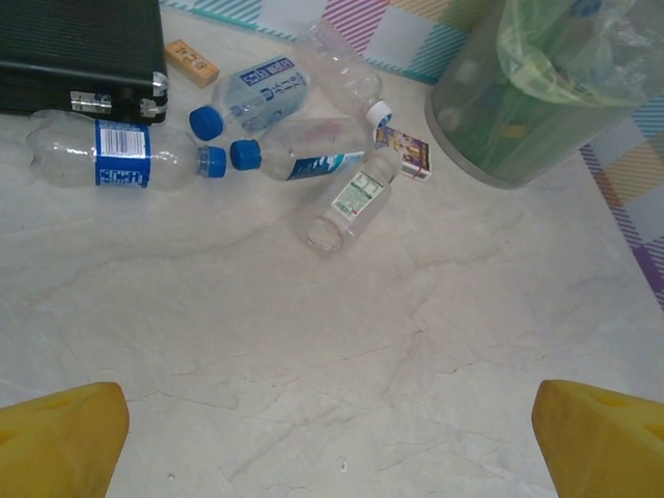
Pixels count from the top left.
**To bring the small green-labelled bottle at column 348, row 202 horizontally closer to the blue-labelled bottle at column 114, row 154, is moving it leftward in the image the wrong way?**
No.

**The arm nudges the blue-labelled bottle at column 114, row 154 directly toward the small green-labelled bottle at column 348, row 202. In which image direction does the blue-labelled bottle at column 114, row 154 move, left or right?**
Right.

